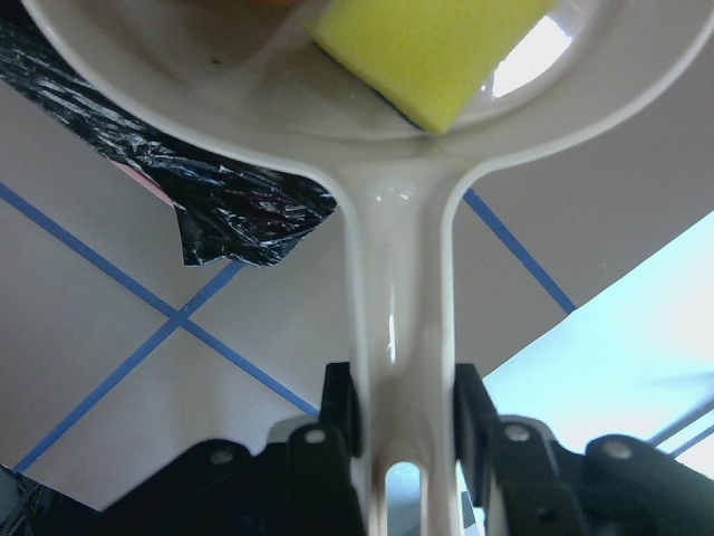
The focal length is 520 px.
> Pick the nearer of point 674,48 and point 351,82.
point 674,48
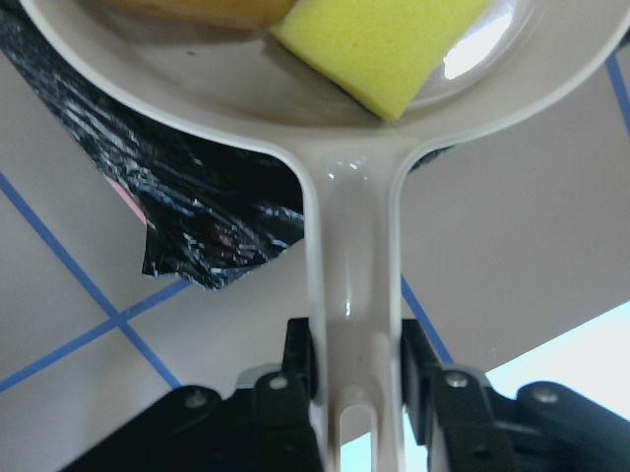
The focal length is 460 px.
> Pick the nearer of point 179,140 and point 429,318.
point 179,140
